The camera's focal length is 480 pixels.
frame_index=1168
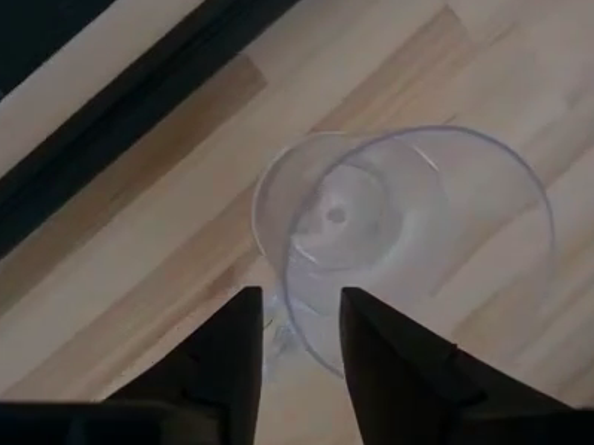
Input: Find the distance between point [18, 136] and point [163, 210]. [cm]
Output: around 5.7 cm
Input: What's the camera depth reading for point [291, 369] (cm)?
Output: around 20.9 cm
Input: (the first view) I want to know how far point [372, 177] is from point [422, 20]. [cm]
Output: around 6.4 cm
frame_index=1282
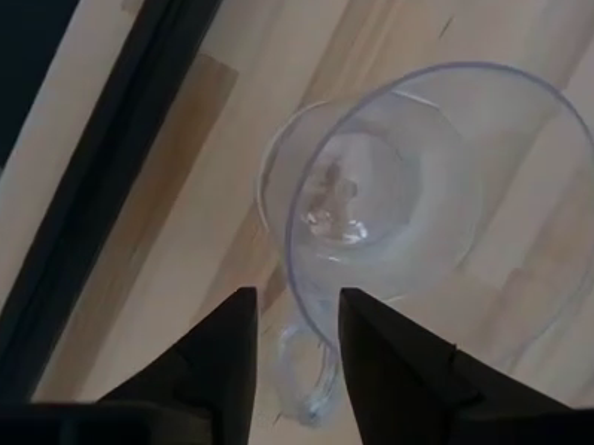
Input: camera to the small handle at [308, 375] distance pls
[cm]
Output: around 19.6 cm
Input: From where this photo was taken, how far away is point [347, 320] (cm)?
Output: around 10.1 cm
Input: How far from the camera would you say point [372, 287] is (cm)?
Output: around 19.3 cm
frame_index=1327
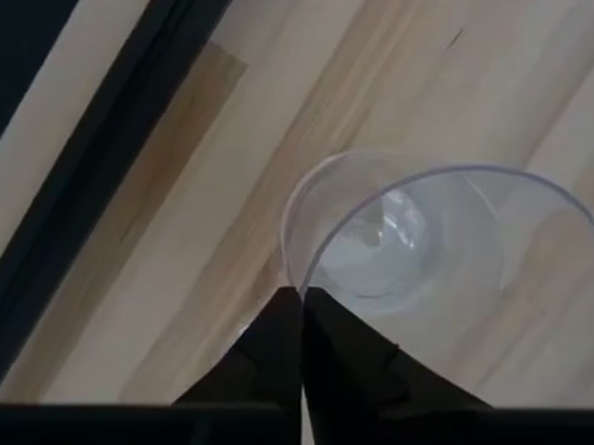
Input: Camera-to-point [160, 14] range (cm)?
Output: around 14.0 cm
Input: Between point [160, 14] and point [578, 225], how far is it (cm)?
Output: around 18.2 cm
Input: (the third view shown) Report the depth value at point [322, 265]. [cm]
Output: around 18.8 cm
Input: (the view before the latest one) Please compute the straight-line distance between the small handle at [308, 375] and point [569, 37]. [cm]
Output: around 16.4 cm
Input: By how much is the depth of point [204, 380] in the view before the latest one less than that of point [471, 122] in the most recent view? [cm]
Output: 12.5 cm
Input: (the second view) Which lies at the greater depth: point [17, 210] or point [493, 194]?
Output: point [493, 194]
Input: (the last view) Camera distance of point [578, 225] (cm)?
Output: around 20.8 cm
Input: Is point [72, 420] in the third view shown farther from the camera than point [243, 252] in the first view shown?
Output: nope
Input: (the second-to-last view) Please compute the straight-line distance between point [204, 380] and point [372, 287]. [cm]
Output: around 13.6 cm
